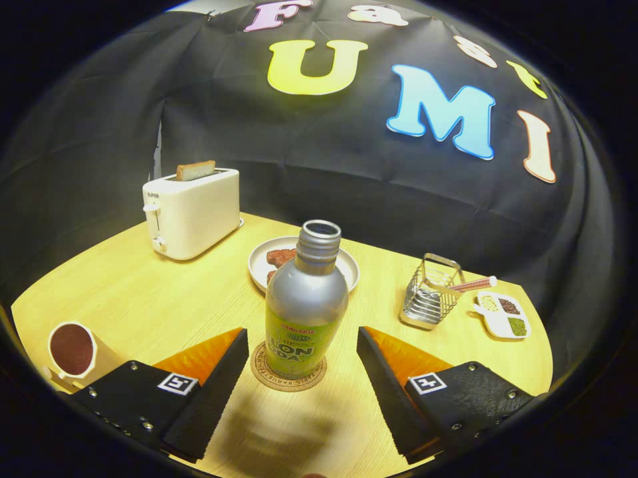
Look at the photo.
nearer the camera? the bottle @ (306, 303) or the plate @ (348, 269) the bottle
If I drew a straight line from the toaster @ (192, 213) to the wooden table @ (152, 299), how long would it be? 19.9 centimetres
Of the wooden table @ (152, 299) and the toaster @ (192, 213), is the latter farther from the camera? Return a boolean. true
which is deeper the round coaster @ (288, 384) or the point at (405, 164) the point at (405, 164)
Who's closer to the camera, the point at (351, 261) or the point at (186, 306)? the point at (186, 306)
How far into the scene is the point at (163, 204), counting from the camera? 32.2 centimetres
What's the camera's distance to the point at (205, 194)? 38.5 centimetres
